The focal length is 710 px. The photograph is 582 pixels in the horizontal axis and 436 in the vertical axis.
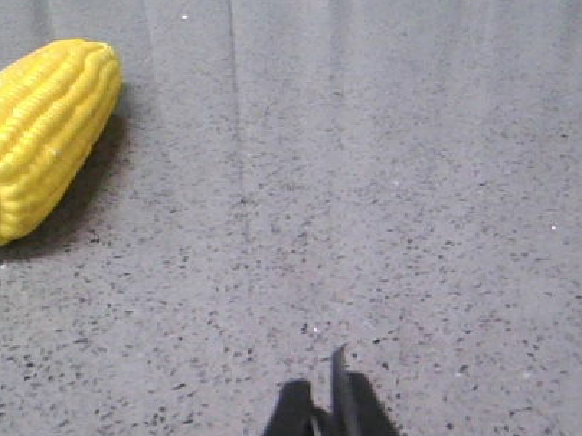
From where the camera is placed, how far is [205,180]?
0.321m

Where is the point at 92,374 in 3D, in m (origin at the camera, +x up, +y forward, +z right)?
(-0.047, 0.215, -0.059)

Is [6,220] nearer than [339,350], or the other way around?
[339,350]

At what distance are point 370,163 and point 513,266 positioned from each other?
0.098 meters

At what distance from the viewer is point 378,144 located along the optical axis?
1.155ft

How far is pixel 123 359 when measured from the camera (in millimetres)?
220

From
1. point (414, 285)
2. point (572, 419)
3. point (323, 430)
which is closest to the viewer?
point (323, 430)

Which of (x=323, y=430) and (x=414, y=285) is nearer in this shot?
(x=323, y=430)

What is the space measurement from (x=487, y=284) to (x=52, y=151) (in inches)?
6.62

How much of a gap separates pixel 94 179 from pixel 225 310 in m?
0.117

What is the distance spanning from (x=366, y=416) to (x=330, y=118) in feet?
0.973

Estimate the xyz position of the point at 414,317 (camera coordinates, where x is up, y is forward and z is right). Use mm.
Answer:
(-33, 235, 41)

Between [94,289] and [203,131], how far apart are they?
0.138m

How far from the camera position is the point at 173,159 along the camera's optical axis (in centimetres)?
34.1

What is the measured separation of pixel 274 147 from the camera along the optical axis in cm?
35.1

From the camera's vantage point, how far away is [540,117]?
0.382 m

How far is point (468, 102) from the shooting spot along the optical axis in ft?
1.314

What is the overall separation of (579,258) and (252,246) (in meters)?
0.124

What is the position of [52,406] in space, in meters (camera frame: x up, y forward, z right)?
(-0.054, 0.204, -0.068)

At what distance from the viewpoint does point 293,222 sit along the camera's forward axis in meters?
0.289

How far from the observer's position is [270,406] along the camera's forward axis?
0.202 metres

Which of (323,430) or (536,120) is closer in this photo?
(323,430)

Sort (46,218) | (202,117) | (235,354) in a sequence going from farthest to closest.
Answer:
(202,117), (46,218), (235,354)
